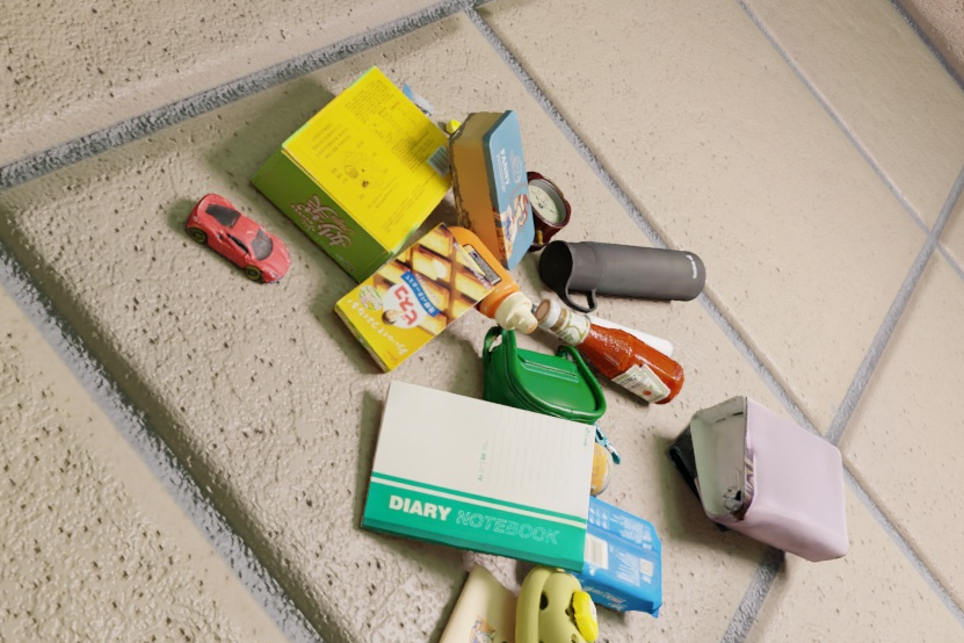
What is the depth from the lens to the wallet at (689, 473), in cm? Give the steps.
Edge pixels: (685, 428), (724, 532)
Real size across the view ≈ 13.4 cm
Apparent size = √((724 - 685)² + (532 - 428)²) = 111 px
Focal length ≈ 1060 px
Depth = focal length × real size / apparent size = 1060 × 13.4 / 111 = 128.0 cm
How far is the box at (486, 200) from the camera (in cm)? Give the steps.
Edge pixels: (483, 111), (506, 269)
Real size across the view ≈ 17.6 cm
Apparent size = √((506 - 483)² + (269 - 111)²) = 160 px
Depth = focal length × real size / apparent size = 1060 × 17.6 / 160 = 116.6 cm
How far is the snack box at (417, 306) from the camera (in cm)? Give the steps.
Edge pixels: (354, 337), (477, 240)
Real size across the view ≈ 15.6 cm
Apparent size = √((477 - 354)² + (337 - 240)²) = 157 px
Depth = focal length × real size / apparent size = 1060 × 15.6 / 157 = 105.3 cm
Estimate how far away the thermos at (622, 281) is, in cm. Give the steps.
Edge pixels: (538, 273), (706, 280)
Real size across the view ≈ 21.1 cm
Apparent size = √((706 - 538)² + (280 - 273)²) = 168 px
Depth = focal length × real size / apparent size = 1060 × 21.1 / 168 = 133.1 cm
